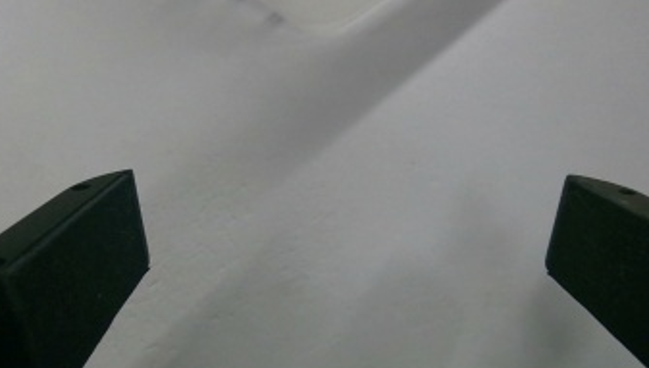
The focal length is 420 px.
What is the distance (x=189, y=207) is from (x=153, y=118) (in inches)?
1.71

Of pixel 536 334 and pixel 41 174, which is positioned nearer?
pixel 536 334

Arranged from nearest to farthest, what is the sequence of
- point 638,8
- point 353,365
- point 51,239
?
point 51,239
point 353,365
point 638,8

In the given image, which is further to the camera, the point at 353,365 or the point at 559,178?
the point at 559,178

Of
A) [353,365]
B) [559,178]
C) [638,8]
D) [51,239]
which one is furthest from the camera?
[638,8]

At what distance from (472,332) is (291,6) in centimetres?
15.0

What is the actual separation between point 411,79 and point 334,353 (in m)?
0.10

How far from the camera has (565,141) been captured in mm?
143

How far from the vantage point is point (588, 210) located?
3.25 inches

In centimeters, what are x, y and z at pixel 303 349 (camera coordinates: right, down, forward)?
(-0.6, 4.5, 11.2)

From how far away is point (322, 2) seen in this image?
0.612ft

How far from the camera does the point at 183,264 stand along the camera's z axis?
0.13m

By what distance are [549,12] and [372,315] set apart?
0.15 metres

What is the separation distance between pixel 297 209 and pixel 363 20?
0.09 m

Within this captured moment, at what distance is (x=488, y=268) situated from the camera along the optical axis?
12.2 cm

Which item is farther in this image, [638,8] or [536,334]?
[638,8]

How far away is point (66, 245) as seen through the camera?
0.07m

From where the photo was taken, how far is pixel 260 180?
0.463 ft

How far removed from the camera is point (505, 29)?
173 mm

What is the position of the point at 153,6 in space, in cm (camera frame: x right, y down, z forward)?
(-7.9, -8.1, 19.2)

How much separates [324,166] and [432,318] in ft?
0.20

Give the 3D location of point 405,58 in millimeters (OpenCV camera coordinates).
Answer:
(32, -49, 167)

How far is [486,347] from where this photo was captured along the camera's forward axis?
11.1 cm
